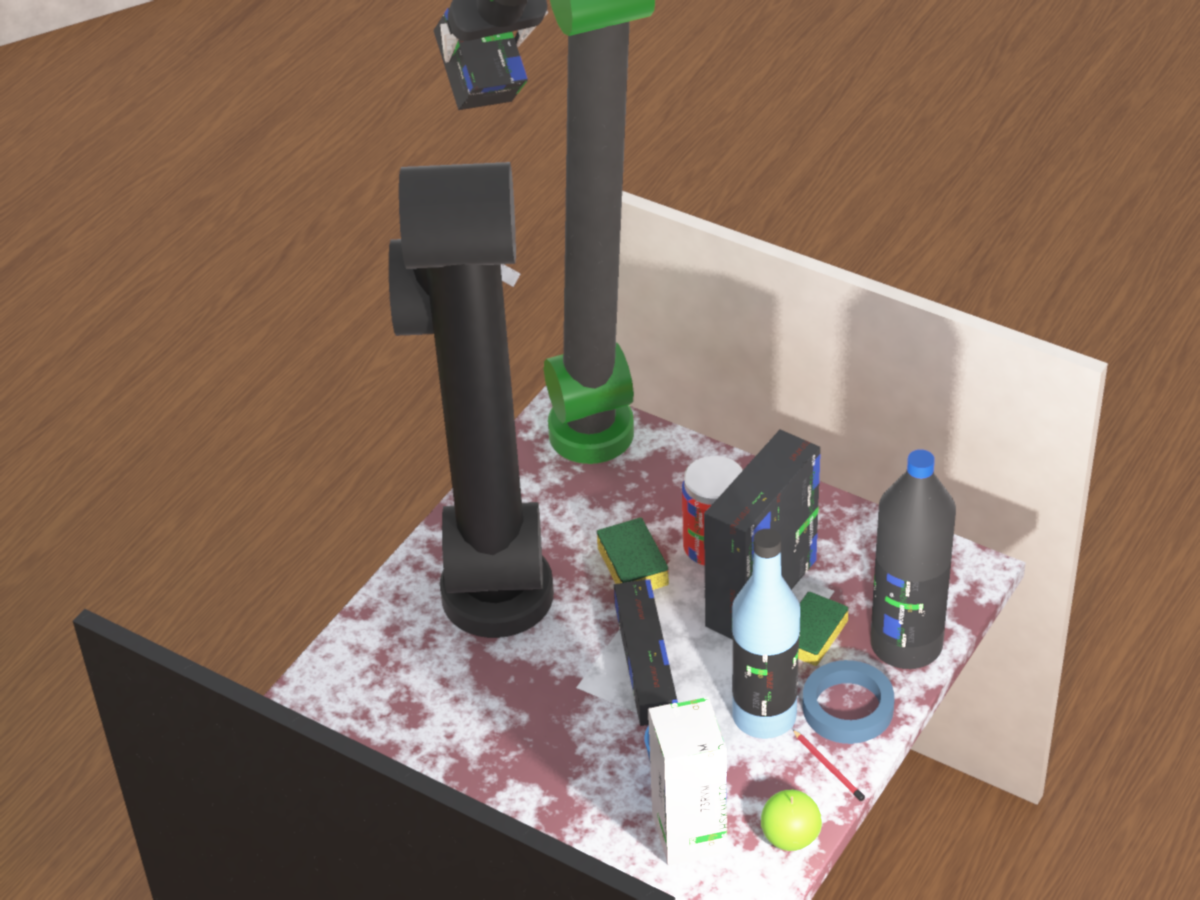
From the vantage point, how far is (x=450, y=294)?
8.397 ft

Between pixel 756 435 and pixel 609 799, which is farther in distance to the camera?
pixel 756 435

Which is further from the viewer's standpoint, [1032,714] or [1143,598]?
[1143,598]

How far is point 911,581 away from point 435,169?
2.421ft

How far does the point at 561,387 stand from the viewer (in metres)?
3.056

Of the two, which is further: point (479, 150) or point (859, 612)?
point (479, 150)

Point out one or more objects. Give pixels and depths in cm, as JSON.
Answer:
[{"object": "bottle", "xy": [765, 646], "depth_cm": 268.6}, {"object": "box", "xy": [644, 647], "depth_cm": 285.8}]

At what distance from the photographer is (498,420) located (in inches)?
106.62

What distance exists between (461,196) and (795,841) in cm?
80.1

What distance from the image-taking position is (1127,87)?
479.4 centimetres

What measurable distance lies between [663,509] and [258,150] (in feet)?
6.433

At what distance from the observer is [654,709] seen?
8.518 feet

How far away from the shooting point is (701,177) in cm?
463.9

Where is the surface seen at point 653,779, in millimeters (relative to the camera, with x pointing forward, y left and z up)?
(2664, -59, -366)

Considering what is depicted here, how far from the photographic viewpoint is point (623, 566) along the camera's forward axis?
296.0 cm

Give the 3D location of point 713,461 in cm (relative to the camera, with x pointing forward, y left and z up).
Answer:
(295.3, -14.0, -1.4)

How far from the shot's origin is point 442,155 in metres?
4.719

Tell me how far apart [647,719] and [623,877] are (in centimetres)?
58.3
